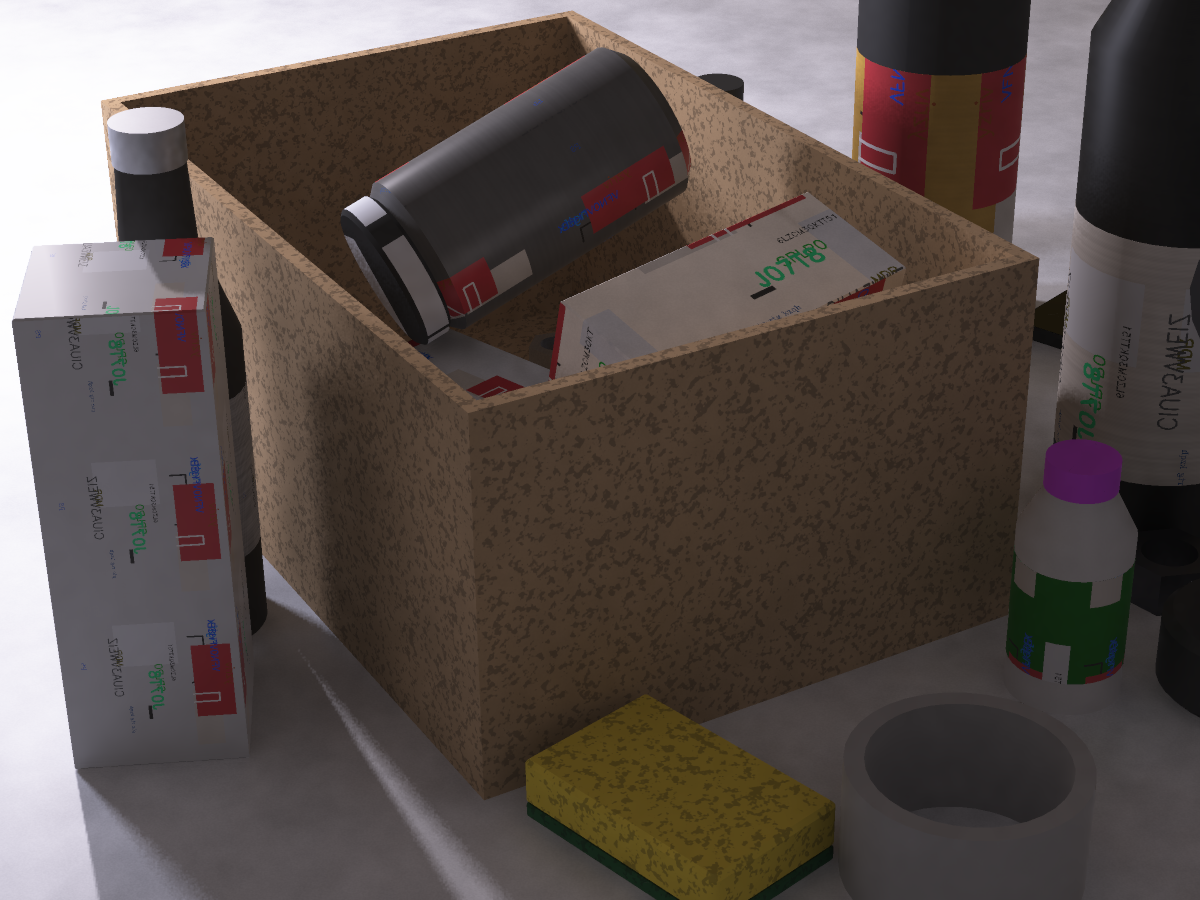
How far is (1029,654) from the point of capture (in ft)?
3.150

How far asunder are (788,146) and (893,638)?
0.236 meters

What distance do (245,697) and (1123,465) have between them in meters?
0.402

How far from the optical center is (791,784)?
0.881 meters

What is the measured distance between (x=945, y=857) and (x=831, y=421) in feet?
0.624

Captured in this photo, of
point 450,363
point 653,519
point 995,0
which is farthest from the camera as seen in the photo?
point 995,0

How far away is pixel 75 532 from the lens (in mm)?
887

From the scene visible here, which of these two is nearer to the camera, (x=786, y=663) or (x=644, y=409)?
(x=644, y=409)

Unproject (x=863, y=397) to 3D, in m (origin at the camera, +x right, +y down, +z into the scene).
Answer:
(0.104, -0.021, 0.933)

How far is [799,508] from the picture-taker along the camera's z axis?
3.085 feet

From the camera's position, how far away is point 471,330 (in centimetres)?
128.3

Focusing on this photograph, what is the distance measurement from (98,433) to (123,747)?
14.1 centimetres

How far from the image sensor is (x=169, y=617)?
2.982ft

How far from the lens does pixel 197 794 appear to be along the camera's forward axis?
923mm

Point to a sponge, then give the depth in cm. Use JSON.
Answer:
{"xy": [679, 807], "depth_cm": 86.9}

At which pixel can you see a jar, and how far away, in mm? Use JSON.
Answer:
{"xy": [518, 194], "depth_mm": 1016}

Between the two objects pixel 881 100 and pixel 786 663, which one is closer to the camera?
pixel 786 663

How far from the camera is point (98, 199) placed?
1465 mm

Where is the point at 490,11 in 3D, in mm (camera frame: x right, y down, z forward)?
(-83, -333, 1788)
